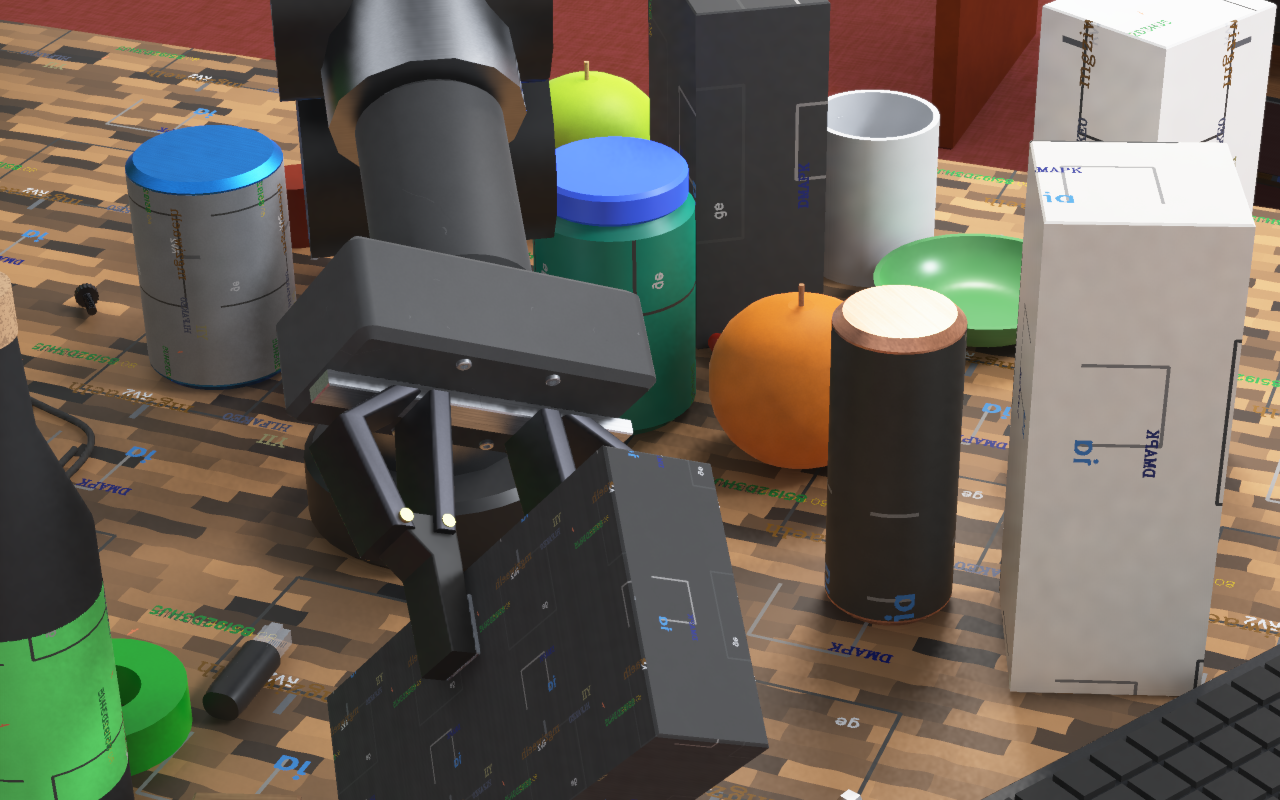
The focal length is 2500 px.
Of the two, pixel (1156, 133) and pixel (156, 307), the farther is pixel (156, 307).
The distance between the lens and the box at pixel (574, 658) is 722 millimetres.
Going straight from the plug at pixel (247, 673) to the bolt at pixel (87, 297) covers 357 millimetres.
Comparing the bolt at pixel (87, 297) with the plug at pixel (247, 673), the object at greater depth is the bolt.
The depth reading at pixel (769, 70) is 1168 millimetres.
